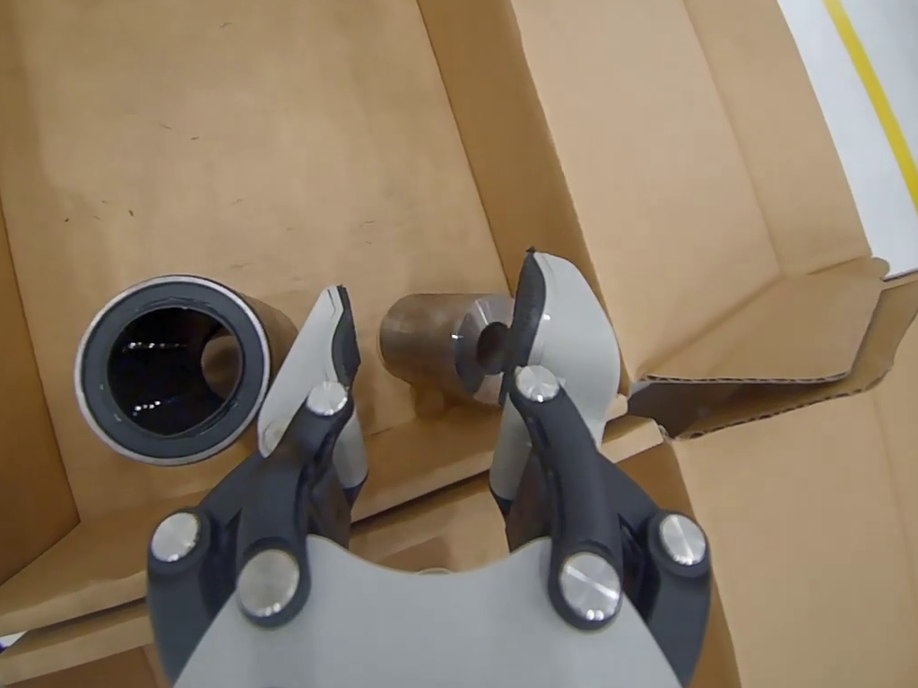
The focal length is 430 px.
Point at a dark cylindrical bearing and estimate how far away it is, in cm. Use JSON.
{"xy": [178, 360], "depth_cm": 15.0}
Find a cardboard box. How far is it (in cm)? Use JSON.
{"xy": [381, 64], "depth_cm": 20.5}
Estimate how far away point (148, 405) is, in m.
0.121
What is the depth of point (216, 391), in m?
0.175
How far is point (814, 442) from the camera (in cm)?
19.2
